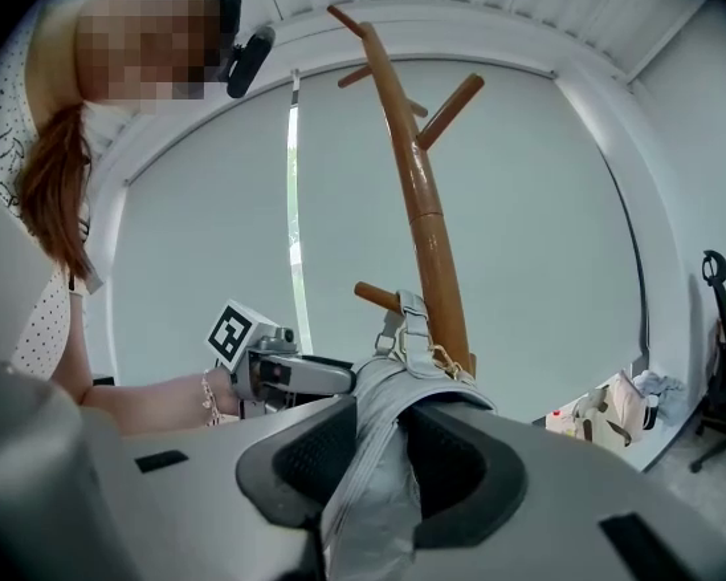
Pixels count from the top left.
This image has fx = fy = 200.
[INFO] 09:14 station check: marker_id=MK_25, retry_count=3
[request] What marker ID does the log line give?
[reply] MK_25
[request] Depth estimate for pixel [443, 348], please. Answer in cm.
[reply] About 14.6 cm.
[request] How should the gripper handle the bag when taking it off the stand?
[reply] Hold it firmly and lift its strap clear of the peg before pulling it away.
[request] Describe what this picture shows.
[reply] A gripper's dark-padded jaws hold a pale grey bag by a wooden coat stand, while a person on the left reaches in with a device bearing a black and white marker, in front of pale window blinds.
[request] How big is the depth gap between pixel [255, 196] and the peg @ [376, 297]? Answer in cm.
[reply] About 57.9 cm.
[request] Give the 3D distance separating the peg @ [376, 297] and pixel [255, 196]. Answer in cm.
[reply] About 85.6 cm.
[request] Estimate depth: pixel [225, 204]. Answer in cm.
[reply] About 80.0 cm.
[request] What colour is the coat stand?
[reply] The coat stand is brown.
